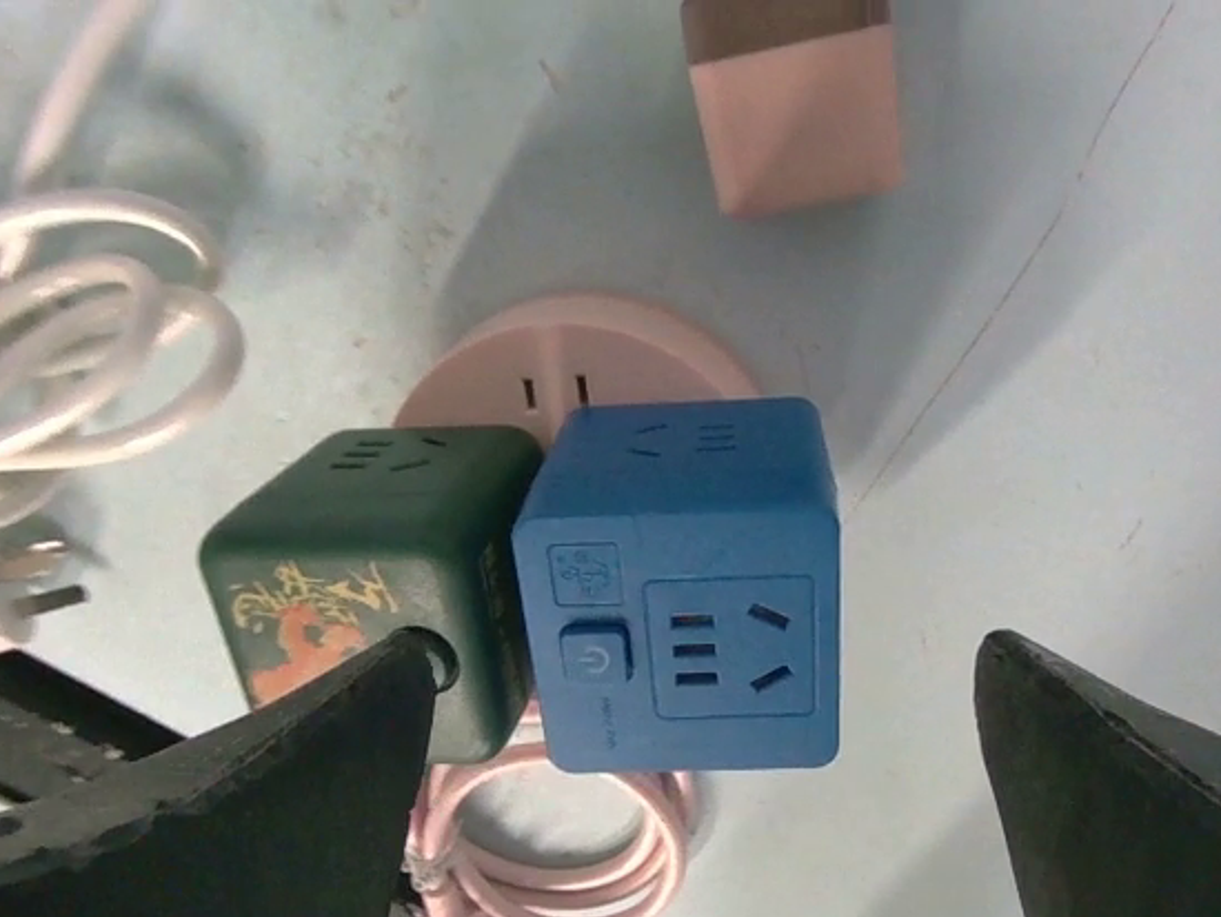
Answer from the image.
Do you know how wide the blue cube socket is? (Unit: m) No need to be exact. 0.06 meters
